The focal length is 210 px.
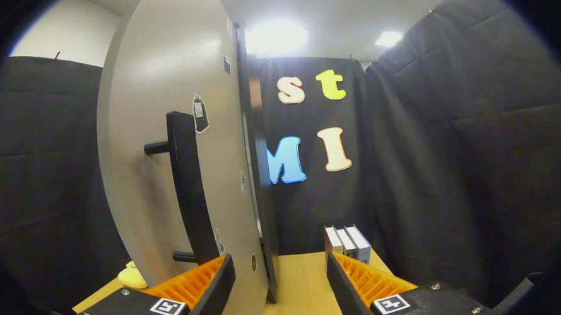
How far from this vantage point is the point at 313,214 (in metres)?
1.072

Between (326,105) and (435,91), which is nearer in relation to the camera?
(435,91)

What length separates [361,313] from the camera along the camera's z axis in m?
0.062

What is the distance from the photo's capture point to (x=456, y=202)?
0.589 metres

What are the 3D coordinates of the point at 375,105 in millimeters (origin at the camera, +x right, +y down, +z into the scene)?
(593, -385, 1176)

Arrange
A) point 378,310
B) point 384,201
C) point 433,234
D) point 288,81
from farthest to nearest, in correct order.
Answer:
point 288,81, point 384,201, point 433,234, point 378,310

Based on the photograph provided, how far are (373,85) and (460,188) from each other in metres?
0.917

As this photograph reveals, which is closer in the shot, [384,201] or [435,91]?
[435,91]

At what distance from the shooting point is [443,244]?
1.927ft

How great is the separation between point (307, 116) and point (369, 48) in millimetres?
2555

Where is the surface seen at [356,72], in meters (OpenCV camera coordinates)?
(0.550, -0.719, 1.324)

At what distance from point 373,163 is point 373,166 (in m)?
0.017

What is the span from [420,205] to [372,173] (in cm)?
40.4

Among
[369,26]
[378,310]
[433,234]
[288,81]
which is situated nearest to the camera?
[378,310]

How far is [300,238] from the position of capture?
1.043m

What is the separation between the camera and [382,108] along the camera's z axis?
1.101 meters

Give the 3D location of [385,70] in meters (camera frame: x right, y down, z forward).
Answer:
(0.636, -0.620, 1.046)

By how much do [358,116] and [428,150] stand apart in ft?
1.820

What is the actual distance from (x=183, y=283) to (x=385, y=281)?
0.118 m

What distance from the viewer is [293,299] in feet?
1.568

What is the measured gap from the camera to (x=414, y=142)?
0.857 metres

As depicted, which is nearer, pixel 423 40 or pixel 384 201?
pixel 423 40

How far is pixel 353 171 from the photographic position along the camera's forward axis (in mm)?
1132
